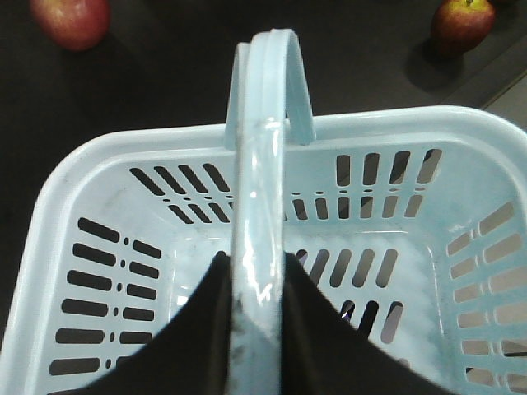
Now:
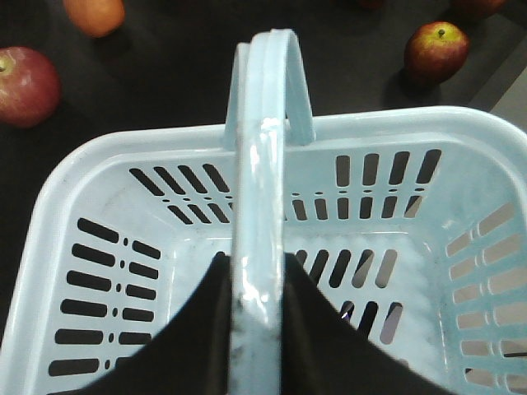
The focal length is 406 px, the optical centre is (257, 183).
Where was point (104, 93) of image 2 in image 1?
[147, 30]
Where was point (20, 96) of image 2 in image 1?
[74, 17]
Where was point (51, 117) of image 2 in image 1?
[98, 46]
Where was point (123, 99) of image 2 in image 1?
[163, 38]
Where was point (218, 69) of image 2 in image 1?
[254, 20]
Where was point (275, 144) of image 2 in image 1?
moved
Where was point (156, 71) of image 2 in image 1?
[197, 16]
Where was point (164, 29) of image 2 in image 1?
out of view
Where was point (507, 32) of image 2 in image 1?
out of view
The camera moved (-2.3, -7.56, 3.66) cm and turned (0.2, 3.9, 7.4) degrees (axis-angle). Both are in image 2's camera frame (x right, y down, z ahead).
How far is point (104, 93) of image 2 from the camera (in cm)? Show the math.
Match in image 1: (147, 30)
Lens distortion: small
Corrected for the turn = (147, 30) rotated by (-0.2, -3.9, -7.4) degrees = (98, 46)
Shift in y = 46 − 93 = -47 px
Pixels from centre = 46 − 183 = -137 px
Depth = (focal length × move down − pixels from centre × move ahead) ÷ shift = (406 × (-7.56) − (-137) × 3.66) ÷ (-47) = (-3069.36 − (-501.42)) ÷ (-47) = -2567.94 ÷ (-47) = 54.6 cm
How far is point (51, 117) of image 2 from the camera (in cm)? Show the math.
Match in image 1: (98, 46)
Lens distortion: small
Corrected for the turn = (98, 46) rotated by (-0.2, -3.9, -7.4) degrees = (48, 67)
Shift in y = 67 − 117 = -50 px
Pixels from centre = 67 − 183 = -116 px
Depth = (focal length × move down − pixels from centre × move ahead) ÷ shift = (406 × (-7.56) − (-116) × 3.66) ÷ (-50) = (-3069.36 − (-424.56)) ÷ (-50) = -2644.8 ÷ (-50) = 52.9 cm
